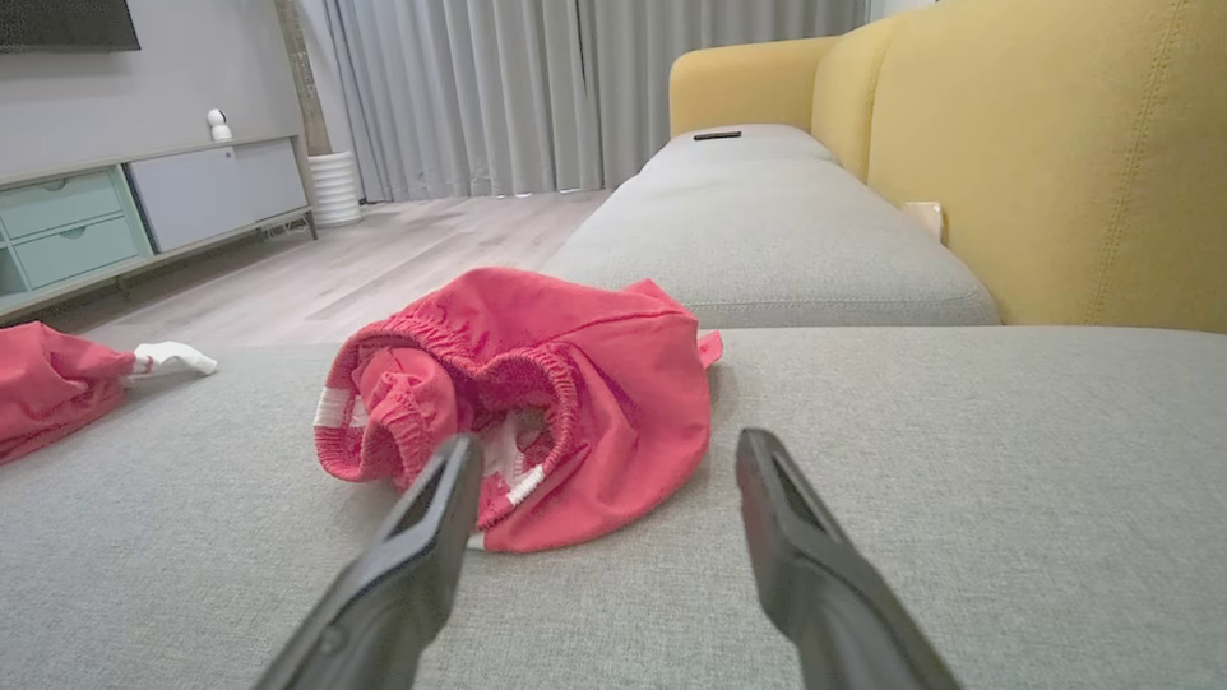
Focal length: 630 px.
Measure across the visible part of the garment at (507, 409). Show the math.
Physical size ≈ 18.6 cm
Edges: (323, 394), (708, 427)
Size in pixels = √((708 - 323)² + (427 - 394)²) = 386 px
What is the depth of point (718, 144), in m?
1.88
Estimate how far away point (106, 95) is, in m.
2.42
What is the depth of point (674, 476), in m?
0.28
